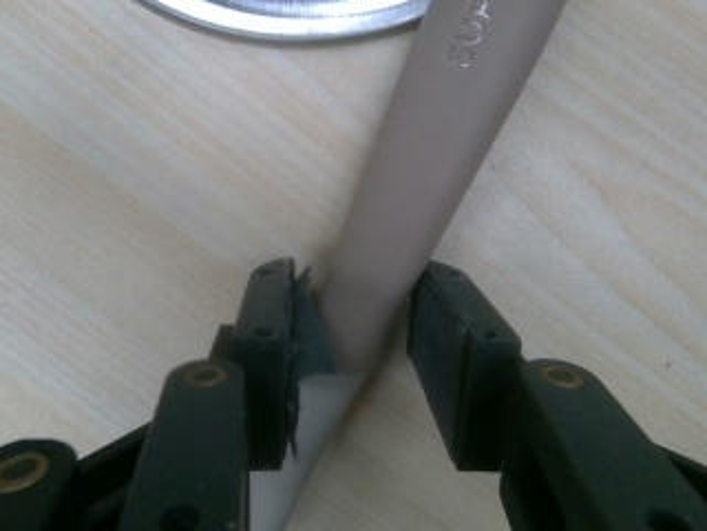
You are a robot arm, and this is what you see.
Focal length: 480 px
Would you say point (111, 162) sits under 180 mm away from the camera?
yep
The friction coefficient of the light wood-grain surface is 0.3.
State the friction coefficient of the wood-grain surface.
0.3
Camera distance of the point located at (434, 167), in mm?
82 mm
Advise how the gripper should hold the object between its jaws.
Close the jaws evenly on both sides of the smooth handle and grip it firmly so it doesn't slip or twist.
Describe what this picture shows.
A black two-jaw gripper is positioned around a grayish-beige handle with raised lettering, on a light wood-grain surface with the rim of a shiny metallic object at the top.
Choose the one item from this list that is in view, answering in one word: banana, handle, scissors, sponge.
Handle
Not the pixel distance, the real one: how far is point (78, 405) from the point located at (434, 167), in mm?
107 mm
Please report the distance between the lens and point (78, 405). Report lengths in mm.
119 mm
